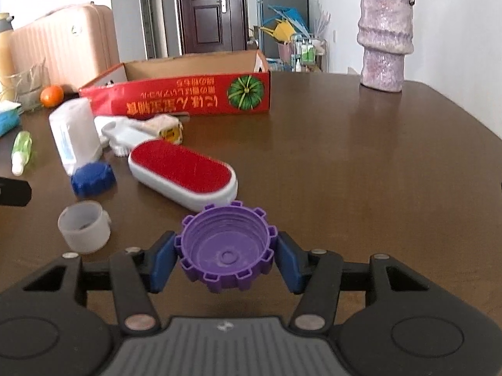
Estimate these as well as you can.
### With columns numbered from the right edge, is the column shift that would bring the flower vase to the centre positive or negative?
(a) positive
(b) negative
(a)

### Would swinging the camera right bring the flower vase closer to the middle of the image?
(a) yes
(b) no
(a)

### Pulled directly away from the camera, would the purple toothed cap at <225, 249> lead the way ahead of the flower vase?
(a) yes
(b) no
(b)

